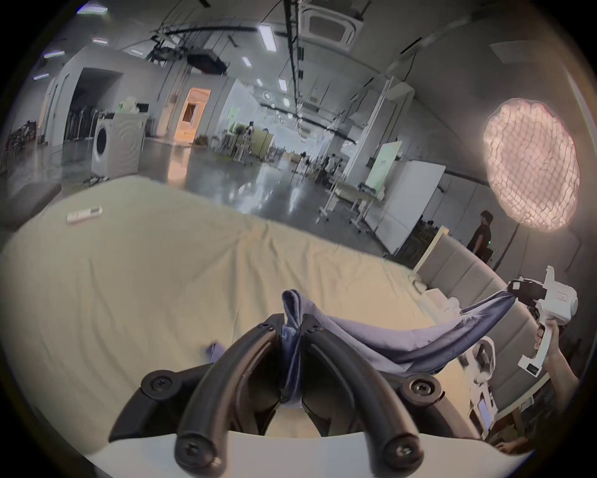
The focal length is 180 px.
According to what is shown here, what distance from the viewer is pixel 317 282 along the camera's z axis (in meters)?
0.46

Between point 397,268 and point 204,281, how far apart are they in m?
0.83

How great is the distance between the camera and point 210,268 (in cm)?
35.0

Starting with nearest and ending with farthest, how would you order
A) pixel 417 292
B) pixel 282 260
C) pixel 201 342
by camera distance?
pixel 201 342 < pixel 282 260 < pixel 417 292

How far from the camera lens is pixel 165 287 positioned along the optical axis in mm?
259

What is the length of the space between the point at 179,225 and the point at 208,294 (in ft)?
0.81

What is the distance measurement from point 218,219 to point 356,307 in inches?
19.02

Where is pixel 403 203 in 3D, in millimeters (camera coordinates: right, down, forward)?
(1924, -679, 2848)

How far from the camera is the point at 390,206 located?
10.590 feet

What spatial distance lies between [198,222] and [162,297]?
0.28 meters

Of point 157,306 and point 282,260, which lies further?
point 282,260

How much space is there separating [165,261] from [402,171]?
158.87 inches

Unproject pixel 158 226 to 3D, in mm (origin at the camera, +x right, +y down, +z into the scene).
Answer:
(-376, -37, 374)

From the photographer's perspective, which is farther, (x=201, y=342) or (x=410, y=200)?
(x=410, y=200)

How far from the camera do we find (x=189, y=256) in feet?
1.15

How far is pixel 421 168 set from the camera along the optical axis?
255.2cm

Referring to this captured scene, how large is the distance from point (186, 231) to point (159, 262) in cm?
13.5

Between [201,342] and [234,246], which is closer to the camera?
[201,342]

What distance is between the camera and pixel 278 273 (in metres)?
0.43

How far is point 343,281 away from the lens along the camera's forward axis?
1.666 ft

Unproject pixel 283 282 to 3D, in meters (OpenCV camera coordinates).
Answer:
(-0.038, 0.101, 0.410)

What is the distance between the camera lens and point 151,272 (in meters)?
0.27

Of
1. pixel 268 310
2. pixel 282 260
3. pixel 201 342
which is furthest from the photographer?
pixel 282 260
